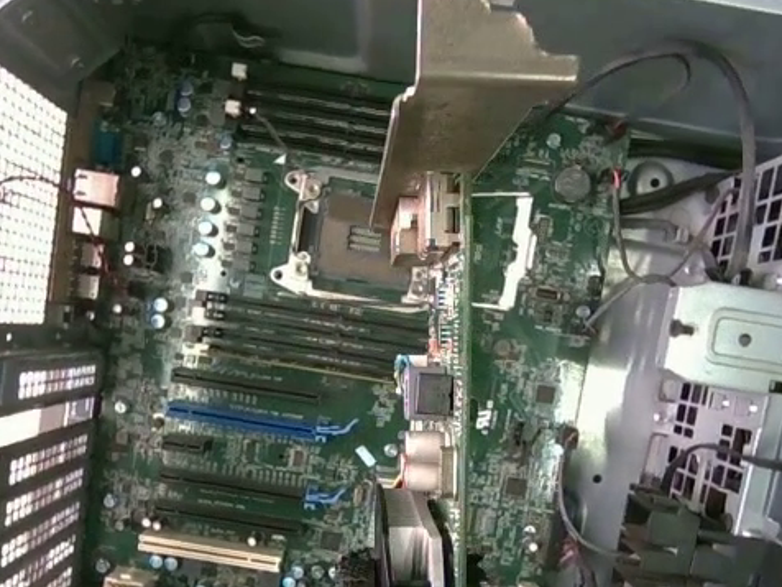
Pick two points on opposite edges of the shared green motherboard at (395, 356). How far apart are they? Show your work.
Physical span ≈ 29.1 cm
Endpoints: (99, 308), (581, 387)
Apparent span = √((581 - 99)² + (387 - 308)²) = 488 px
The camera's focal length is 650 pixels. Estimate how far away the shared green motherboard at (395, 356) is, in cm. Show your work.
Distance = focal length · physical span / apparent span = 650 · 29.1 / 488 = 38.8 cm
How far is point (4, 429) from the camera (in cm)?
28.8
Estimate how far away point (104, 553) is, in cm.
39.8
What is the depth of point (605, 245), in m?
0.382
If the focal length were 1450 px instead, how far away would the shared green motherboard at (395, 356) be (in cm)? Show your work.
Distance = focal length · physical span / apparent span = 1450 · 29.1 / 488 = 86.5 cm
